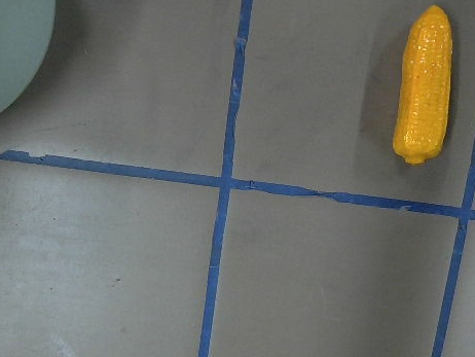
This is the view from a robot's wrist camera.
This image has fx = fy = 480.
<question>What size is the corn located at (x=421, y=127) along its longest edge?
a: 4 cm b: 6 cm c: 14 cm d: 10 cm</question>
<answer>c</answer>
<question>How far is the corn located at (x=421, y=127) from where the picture was taken?
a: 42 cm b: 21 cm</question>
<answer>a</answer>
<question>Let's figure out how wide the corn located at (x=421, y=127) is. Roughly is fine.</question>
<answer>4 cm</answer>
